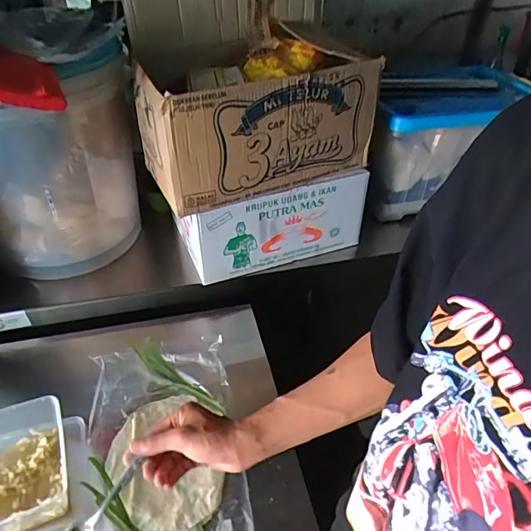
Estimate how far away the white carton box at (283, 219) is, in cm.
96.1
